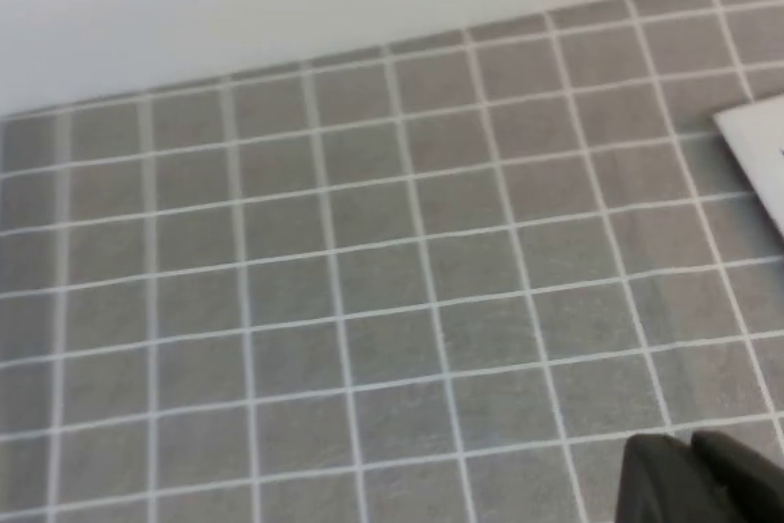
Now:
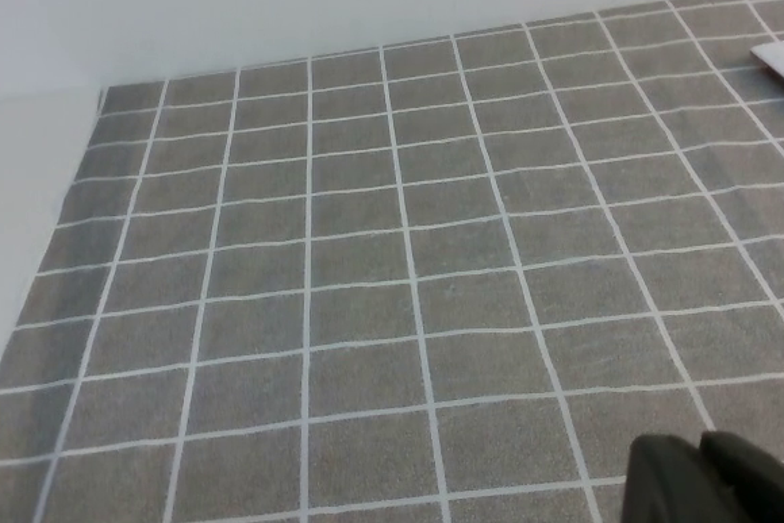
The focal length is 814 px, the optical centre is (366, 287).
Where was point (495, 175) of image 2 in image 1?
[434, 308]
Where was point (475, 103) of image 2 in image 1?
[413, 179]
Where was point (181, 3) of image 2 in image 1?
[67, 42]
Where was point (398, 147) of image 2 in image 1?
[331, 255]
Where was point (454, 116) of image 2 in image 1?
[391, 203]
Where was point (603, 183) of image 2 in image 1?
[545, 328]
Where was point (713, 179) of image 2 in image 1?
[655, 327]
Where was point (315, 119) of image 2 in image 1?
[239, 198]
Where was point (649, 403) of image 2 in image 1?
out of view
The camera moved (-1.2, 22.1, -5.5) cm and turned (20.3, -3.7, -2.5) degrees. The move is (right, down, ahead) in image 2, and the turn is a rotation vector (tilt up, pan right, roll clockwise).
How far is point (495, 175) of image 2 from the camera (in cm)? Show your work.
Same point in image 1: (434, 308)
Lens distortion: small
With the camera's turn undone = (434, 308) rotated by (-20.3, 3.7, 2.5) degrees = (487, 618)
Shift in y = 618 − 175 = 443 px
Pixels from centre = 618 − 287 = 331 px
Depth = (focal length × move down − pixels from centre × move ahead) ÷ shift = (814 × 22.1 − 331 × (-5.5)) ÷ 443 = (17989.4 − (-1820.5)) ÷ 443 = 19809.9 ÷ 443 = 44.7 cm
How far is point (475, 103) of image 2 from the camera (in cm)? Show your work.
Same point in image 1: (413, 179)
Lens distortion: small
With the camera's turn undone = (413, 179) rotated by (-20.3, 3.7, 2.5) degrees = (466, 475)
Shift in y = 475 − 103 = 372 px
Pixels from centre = 475 − 287 = 188 px
Depth = (focal length × move down − pixels from centre × move ahead) ÷ shift = (814 × 22.1 − 188 × (-5.5)) ÷ 372 = (17989.4 − (-1034)) ÷ 372 = 19023.4 ÷ 372 = 51.1 cm
